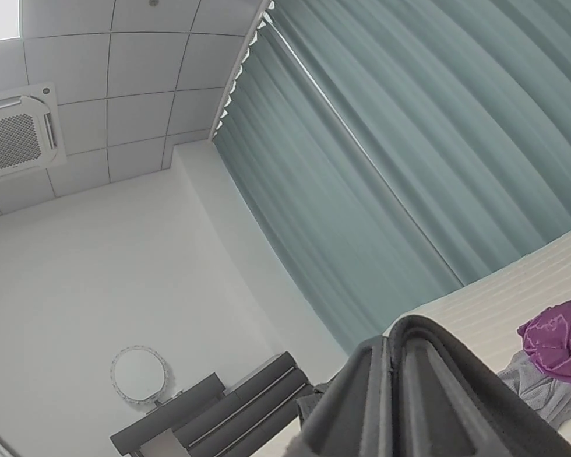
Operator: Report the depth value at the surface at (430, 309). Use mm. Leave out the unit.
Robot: 1383
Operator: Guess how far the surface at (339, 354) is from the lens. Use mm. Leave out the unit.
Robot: 2892
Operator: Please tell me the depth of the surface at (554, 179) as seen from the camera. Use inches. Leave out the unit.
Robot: 40.5
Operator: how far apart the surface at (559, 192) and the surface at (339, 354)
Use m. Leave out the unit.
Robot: 2.458
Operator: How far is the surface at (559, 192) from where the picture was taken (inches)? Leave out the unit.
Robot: 40.5
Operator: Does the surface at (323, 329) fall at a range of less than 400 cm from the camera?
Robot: yes
